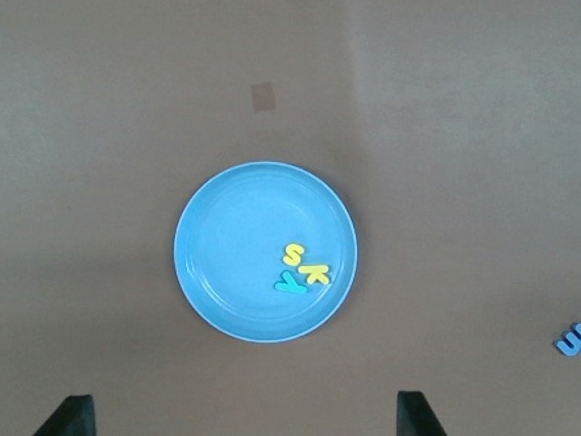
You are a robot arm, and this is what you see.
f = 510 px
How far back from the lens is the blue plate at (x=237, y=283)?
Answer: 57.0 centimetres
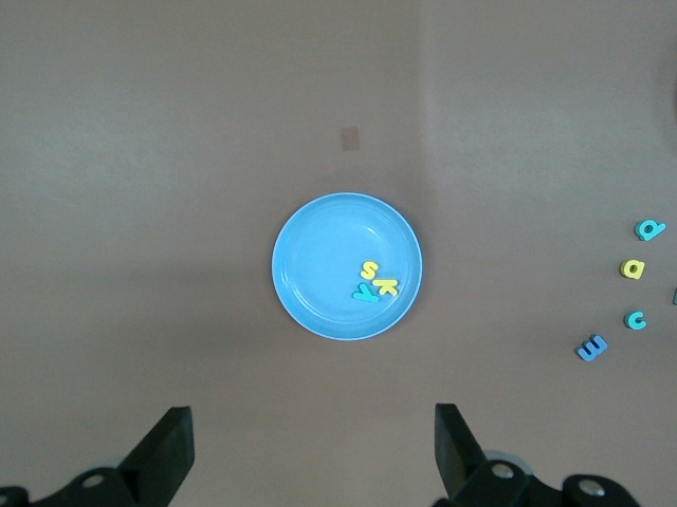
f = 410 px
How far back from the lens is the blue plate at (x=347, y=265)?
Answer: 55.6 centimetres
